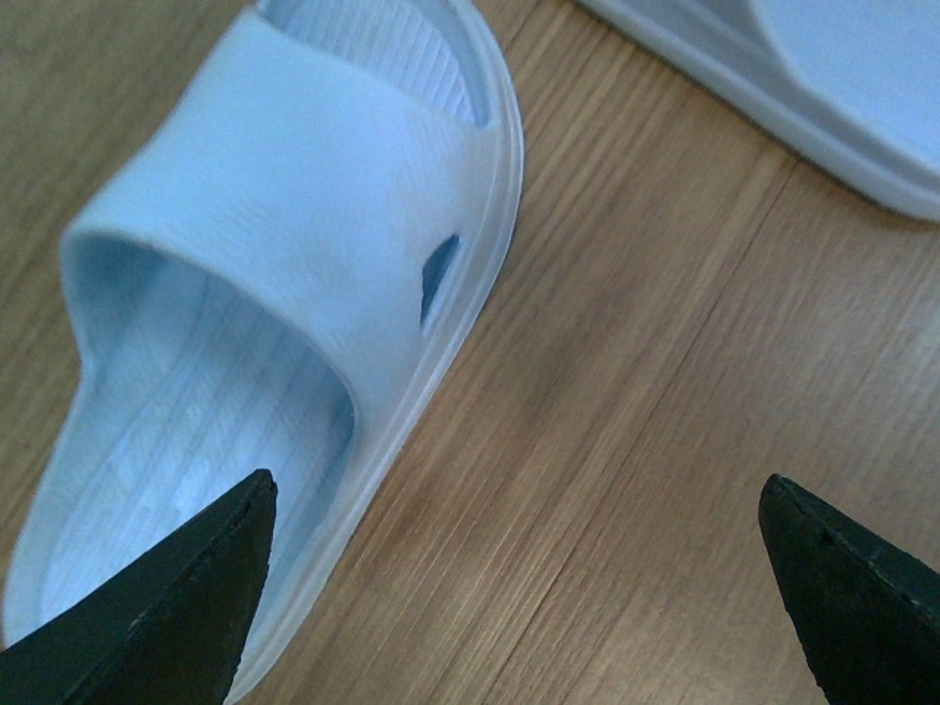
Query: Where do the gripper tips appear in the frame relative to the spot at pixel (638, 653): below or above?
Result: above
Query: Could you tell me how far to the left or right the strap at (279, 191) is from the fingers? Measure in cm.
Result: 4.9 cm to the left
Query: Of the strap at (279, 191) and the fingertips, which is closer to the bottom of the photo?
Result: the fingertips
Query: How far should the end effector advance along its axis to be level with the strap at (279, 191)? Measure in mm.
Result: 52 mm
